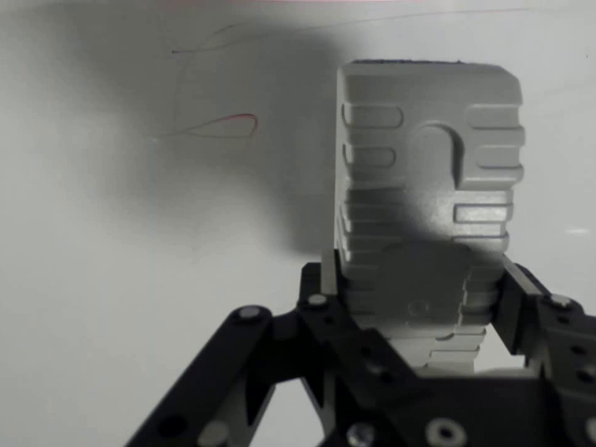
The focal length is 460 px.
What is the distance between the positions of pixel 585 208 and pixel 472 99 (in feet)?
0.632

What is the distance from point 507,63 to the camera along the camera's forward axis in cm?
27.0

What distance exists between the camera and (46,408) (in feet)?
1.242

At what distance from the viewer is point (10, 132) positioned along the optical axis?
1.184ft

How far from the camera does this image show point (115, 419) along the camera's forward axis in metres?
0.367

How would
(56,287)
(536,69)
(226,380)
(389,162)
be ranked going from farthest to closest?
(56,287) → (536,69) → (389,162) → (226,380)

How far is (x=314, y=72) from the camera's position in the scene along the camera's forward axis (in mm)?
303

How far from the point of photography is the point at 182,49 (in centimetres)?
32.8

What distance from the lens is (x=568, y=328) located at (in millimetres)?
111

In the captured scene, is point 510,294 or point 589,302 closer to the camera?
point 510,294

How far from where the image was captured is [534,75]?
0.267 metres

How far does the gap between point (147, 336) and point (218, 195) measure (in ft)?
0.399

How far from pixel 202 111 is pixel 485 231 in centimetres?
24.1

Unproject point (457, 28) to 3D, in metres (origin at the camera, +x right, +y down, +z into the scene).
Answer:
(0.099, -0.121, 0.275)

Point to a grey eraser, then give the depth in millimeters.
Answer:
(428, 168), 133 millimeters

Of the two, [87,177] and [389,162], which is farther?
[87,177]

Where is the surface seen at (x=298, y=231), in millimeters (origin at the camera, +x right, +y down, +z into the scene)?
(1, 5, 317)

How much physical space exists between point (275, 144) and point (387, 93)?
0.632 ft
